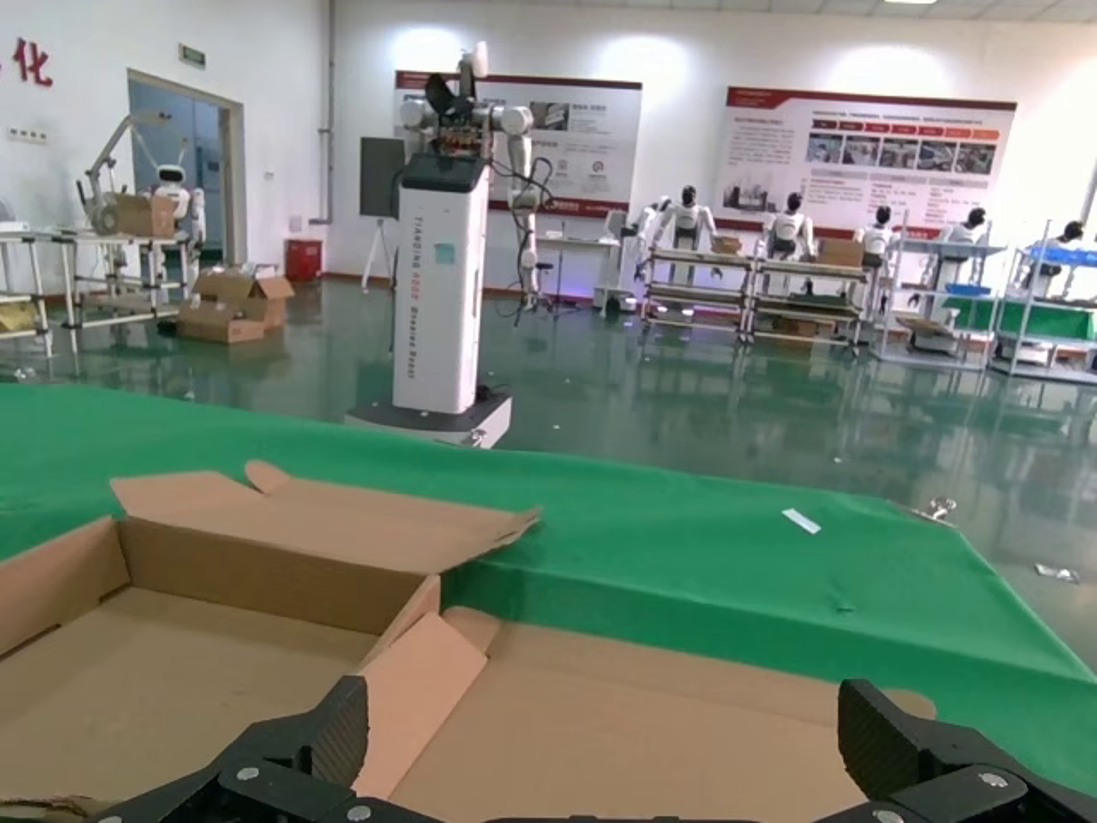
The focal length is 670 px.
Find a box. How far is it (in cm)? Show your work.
Location: (835, 252)
Endpoints: (820, 250), (863, 255)
Span in the image = √((863 − 820)² + (255 − 250)²) = 43 px
True span ≈ 35.7 cm
Distance from the camera = focal length × true span / span in the image = 670 × 35.7 / 43 = 556.3 cm
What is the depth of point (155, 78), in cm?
507.7
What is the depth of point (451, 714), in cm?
36.1
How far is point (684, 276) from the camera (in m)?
6.343
